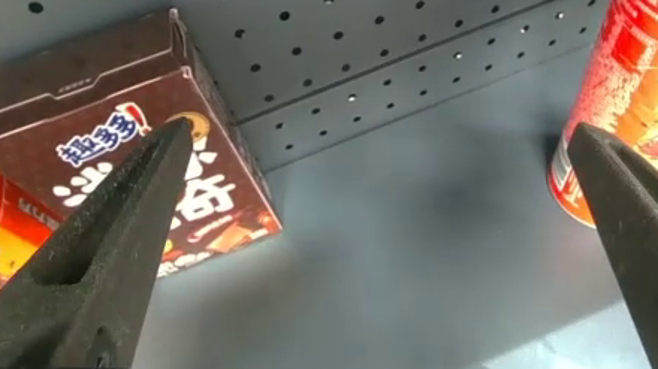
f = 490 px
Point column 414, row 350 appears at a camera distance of 28.1 cm.
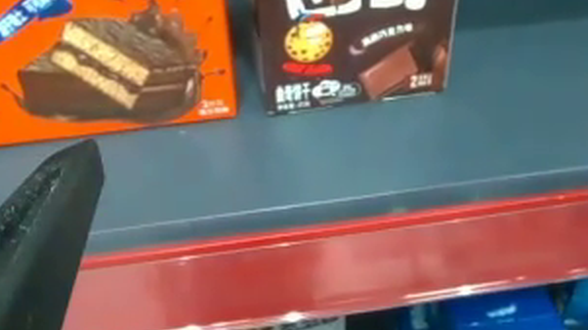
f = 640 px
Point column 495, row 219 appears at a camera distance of 27.8 cm.
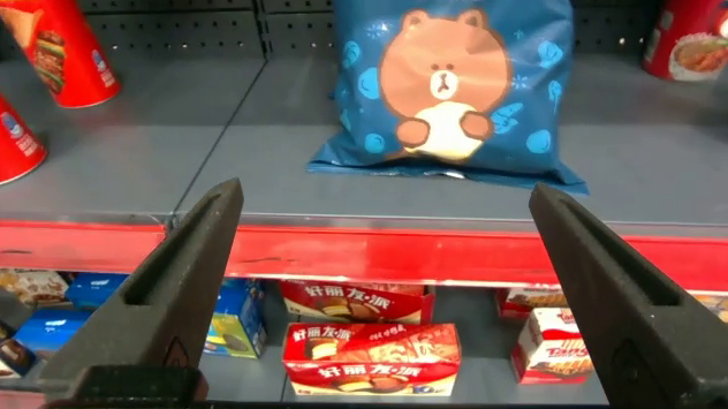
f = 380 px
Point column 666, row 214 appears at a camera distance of 26.0 cm.
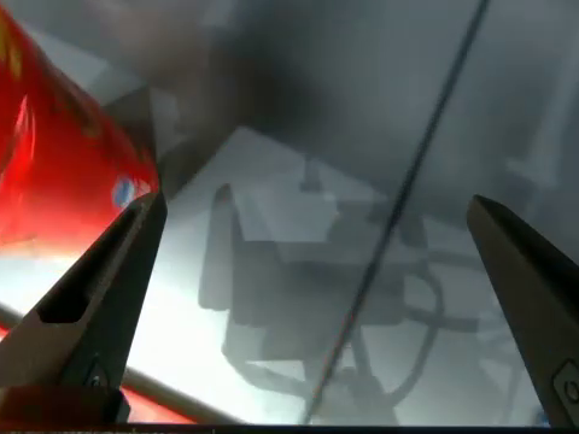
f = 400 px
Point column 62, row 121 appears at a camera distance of 11.1 cm.
